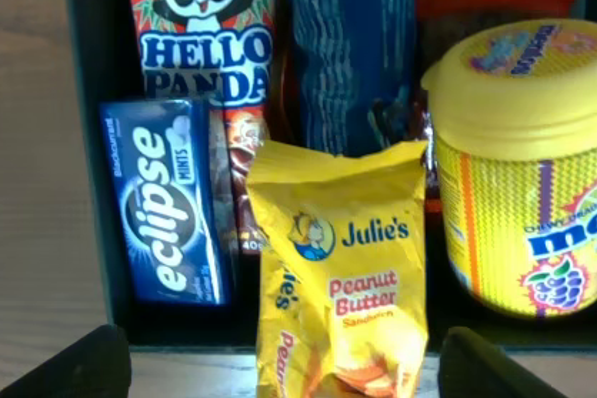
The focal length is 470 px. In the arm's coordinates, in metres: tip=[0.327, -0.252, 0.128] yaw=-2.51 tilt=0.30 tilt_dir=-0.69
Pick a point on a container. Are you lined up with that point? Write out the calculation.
Container: pixel (532, 87)
Spot straight below the gripper: (289, 274)
Offset right in the picture ≈ 0.062 m
Offset up in the picture ≈ 0.056 m
Picture right, in the arm's axes = (cos(yaw), sin(yaw)) = (cos(-2.51), sin(-2.51)) = (-0.807, -0.590)
Picture up, in the arm's axes = (-sin(yaw), cos(yaw)) = (0.590, -0.807)
Move = offset right × picture right + offset up × picture up = 0.062 × (-0.807, -0.590) + 0.056 × (0.590, -0.807) = (-0.017, -0.082) m
Goal = tip + move = (0.327, -0.252) + (-0.017, -0.082) = (0.310, -0.334) m
Length of the move = √((-0.017)² + (-0.082)²) = 0.084 m
Lined up (within 0.02 m)? 0.084 ≥ 0.02, so no
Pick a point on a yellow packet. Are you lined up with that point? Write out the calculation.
Yellow packet: pixel (336, 206)
Spot straight below the gripper: (289, 274)
Offset right in the picture ≈ 0.014 m
Offset up in the picture ≈ 0.024 m
Picture right, in the arm's axes = (cos(yaw), sin(yaw)) = (cos(-2.51), sin(-2.51)) = (-0.807, -0.590)
Picture up, in the arm's axes = (-sin(yaw), cos(yaw)) = (0.590, -0.807)
Move = offset right × picture right + offset up × picture up = 0.014 × (-0.807, -0.590) + 0.024 × (0.590, -0.807) = (0.003, -0.028) m
Goal = tip + move = (0.327, -0.252) + (0.003, -0.028) = (0.330, -0.280) m
Length of the move = √(0.003² + (-0.028)²) = 0.028 m
Lined up (within 0.02 m)? 0.028 ≥ 0.02, so no
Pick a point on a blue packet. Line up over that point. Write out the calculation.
Blue packet: pixel (164, 131)
Spot straight below the gripper: (289, 274)
Offset right in the picture ≈ -0.041 m
Offset up in the picture ≈ 0.042 m
Picture right, in the arm's axes = (cos(yaw), sin(yaw)) = (cos(-2.51), sin(-2.51)) = (-0.807, -0.590)
Picture up, in the arm's axes = (-sin(yaw), cos(yaw)) = (0.590, -0.807)
Move = offset right × picture right + offset up × picture up = -0.041 × (-0.807, -0.590) + 0.042 × (0.590, -0.807) = (0.058, -0.010) m
Goal = tip + move = (0.327, -0.252) + (0.058, -0.010) = (0.385, -0.262) m
Length of the move = √(0.058² + (-0.010)²) = 0.059 m
Lined up already (within 0.02 m)? 0.059 ≥ 0.02, so no
